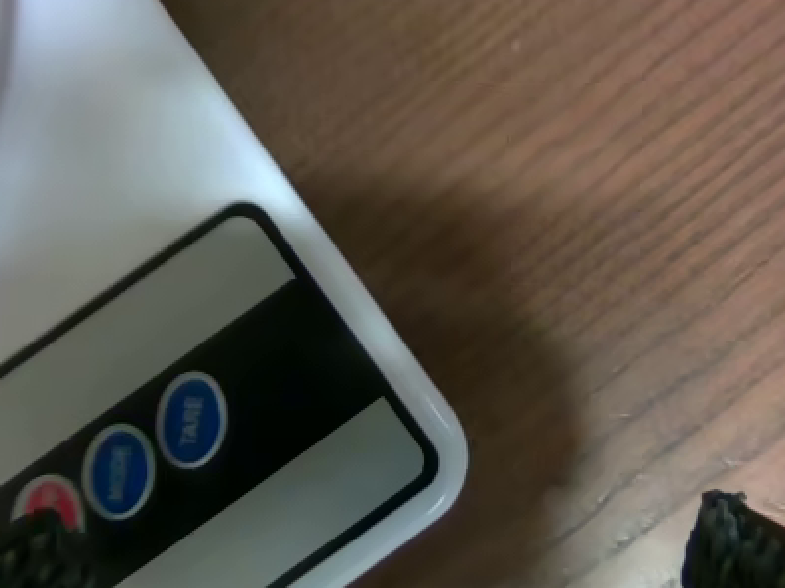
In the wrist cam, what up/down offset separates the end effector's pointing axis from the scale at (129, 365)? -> Looks like 2.1 cm up.
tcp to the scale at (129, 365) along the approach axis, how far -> 1.6 cm along the approach axis.
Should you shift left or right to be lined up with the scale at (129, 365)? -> From what I can see, left.
